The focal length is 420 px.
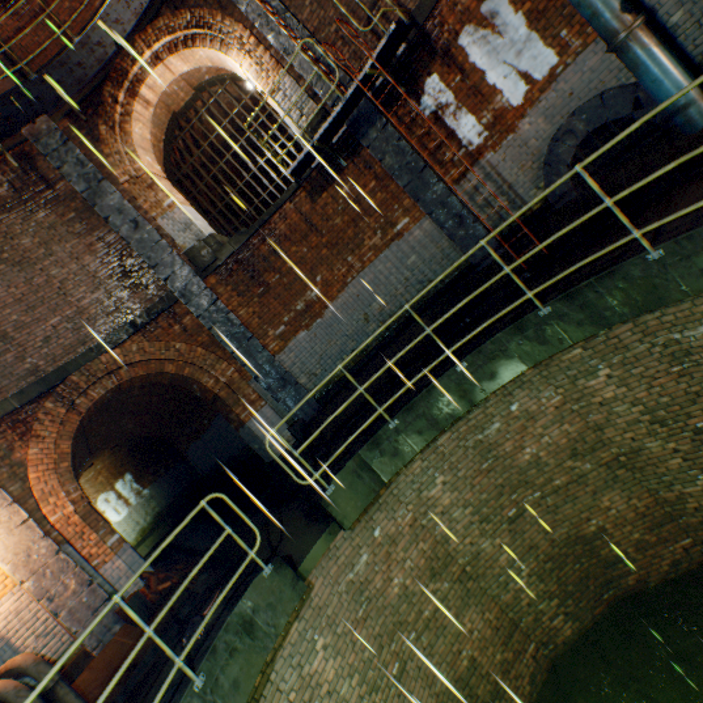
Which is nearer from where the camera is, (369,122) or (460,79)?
(460,79)

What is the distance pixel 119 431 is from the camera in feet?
54.8

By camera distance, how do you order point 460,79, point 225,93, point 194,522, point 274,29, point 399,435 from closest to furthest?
point 399,435
point 460,79
point 274,29
point 225,93
point 194,522

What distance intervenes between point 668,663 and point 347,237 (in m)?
10.1

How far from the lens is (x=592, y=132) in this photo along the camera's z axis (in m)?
7.23

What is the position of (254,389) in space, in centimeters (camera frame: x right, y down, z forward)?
(-231, 89, 985)

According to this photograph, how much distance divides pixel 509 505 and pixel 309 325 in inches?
225

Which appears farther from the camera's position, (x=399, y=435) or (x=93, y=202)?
(x=93, y=202)

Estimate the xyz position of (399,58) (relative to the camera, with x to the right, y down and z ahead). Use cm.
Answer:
(92, -568, 807)

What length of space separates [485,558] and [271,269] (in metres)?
7.46

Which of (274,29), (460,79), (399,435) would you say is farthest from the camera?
(274,29)

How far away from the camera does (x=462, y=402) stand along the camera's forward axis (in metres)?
6.78

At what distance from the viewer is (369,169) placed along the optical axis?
9.26 metres

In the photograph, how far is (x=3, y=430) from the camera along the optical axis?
7.44 meters

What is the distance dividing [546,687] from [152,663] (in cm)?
641

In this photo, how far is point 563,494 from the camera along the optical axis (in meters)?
7.18

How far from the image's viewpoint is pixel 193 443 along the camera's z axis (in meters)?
16.7

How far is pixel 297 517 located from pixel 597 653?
5.70 m

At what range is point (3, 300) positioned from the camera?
27.3 ft

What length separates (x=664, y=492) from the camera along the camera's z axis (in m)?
6.75

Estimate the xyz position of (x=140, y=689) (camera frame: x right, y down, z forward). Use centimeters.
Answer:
(-274, 437, 537)

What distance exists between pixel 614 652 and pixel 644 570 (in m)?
1.63

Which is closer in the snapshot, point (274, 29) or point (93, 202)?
point (274, 29)
